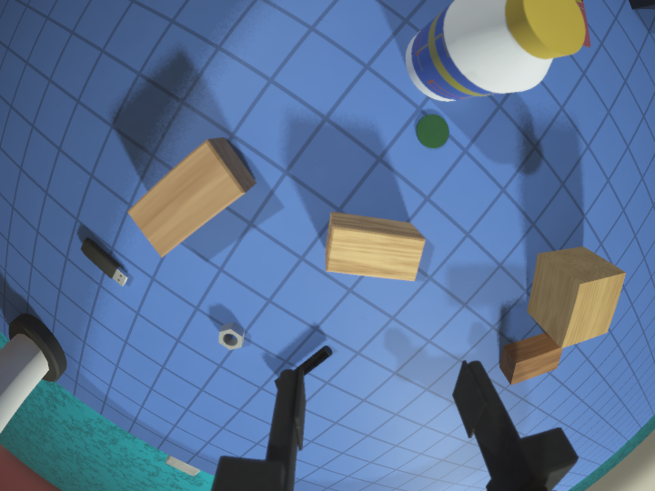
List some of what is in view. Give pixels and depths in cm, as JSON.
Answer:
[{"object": "bottle", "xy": [492, 46], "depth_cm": 9.7}, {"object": "bolt", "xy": [312, 361], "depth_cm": 25.1}, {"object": "cube", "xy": [574, 295], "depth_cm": 18.5}, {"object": "coin", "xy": [432, 131], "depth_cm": 19.7}, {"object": "nut", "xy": [229, 340], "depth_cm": 25.1}, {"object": "block", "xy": [373, 246], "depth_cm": 18.9}]

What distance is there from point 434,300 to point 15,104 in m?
0.417

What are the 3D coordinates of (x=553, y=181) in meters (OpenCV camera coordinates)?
(0.182, -0.052, 0.211)

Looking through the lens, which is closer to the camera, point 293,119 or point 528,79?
point 528,79

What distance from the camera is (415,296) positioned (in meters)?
0.244

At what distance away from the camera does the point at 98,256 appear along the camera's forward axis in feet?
0.718

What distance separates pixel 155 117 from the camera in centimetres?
19.1

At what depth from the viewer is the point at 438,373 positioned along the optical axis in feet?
0.901

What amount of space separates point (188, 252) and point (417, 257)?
16.4 centimetres

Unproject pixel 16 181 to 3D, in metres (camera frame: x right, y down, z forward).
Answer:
(-0.295, -0.061, 0.199)

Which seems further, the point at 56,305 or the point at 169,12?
the point at 56,305

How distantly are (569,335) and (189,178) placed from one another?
0.290 meters

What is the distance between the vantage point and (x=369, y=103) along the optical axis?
7.59 inches

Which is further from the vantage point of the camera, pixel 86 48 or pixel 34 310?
pixel 34 310

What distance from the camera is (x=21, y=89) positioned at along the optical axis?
0.169 m

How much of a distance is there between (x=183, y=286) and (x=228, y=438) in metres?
0.200

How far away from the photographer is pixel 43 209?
21.0cm

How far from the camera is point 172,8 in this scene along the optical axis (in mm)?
163
